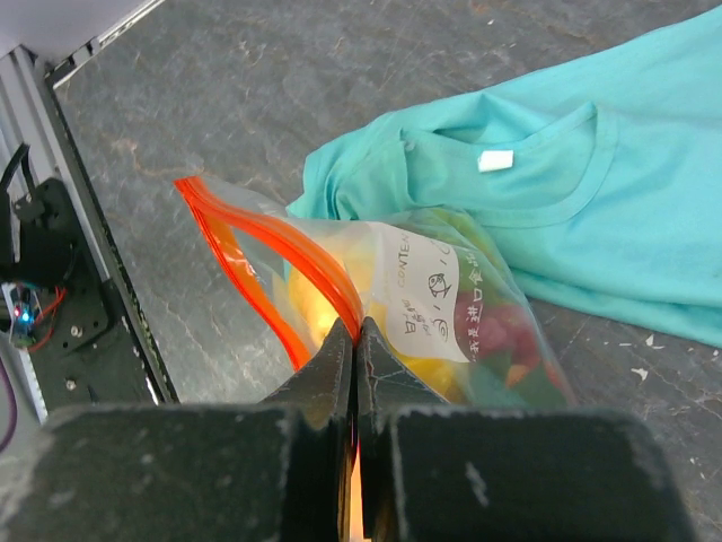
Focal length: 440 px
Input: The surface at (x=572, y=280) — depth?
Output: 32.8cm.
Input: Please tell me the depth of the surface at (x=40, y=353) as seen from the camera.
Output: 45.0cm.
Input: Estimate the distance from the camera to the surface at (x=658, y=318).
Output: 31.7cm.
